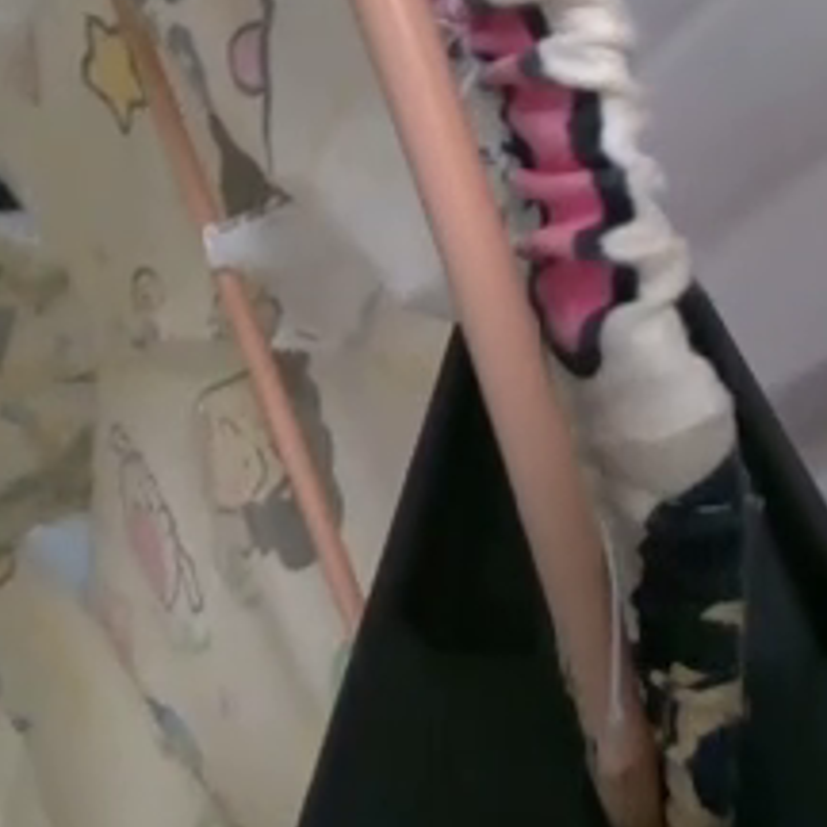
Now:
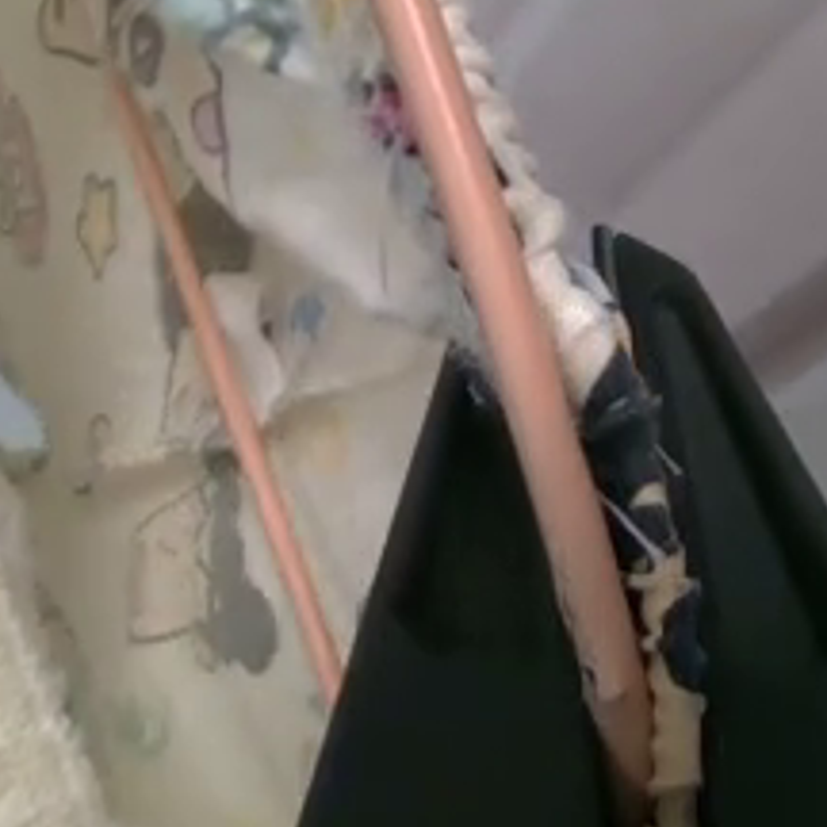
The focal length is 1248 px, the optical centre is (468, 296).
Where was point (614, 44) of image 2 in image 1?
[696, 90]
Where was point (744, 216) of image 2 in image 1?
[805, 284]
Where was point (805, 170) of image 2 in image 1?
out of view
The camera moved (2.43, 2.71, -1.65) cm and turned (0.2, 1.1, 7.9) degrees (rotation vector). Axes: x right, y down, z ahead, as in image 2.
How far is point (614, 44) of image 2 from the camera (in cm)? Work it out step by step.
In image 1: (696, 90)
Lens distortion: small
Without the rotation = (696, 90) rotated by (-0.2, -1.1, -7.9) degrees = (641, 67)
Disparity in x = 641 - 614 = 27 px
Pixels from centre = 641 - 468 = 173 px
Depth = (focal length * move right - pixels from centre * move ahead) / disparity = (1248 * 2.43 - 173 * (-1.65)) / 27 = (3032.64 - (-285.45)) / 27 = 3318.09 / 27 = 122.9 cm
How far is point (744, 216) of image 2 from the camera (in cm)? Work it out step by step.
In image 1: (805, 284)
Lens distortion: small
Without the rotation = (805, 284) rotated by (-0.2, -1.1, -7.9) degrees = (775, 244)
Disparity in x = 775 - 744 = 31 px
Pixels from centre = 775 - 468 = 307 px
Depth = (focal length * move right - pixels from centre * move ahead) / disparity = (1248 * 2.43 - 307 * (-1.65)) / 31 = (3032.64 - (-506.55)) / 31 = 3539.19 / 31 = 114.2 cm
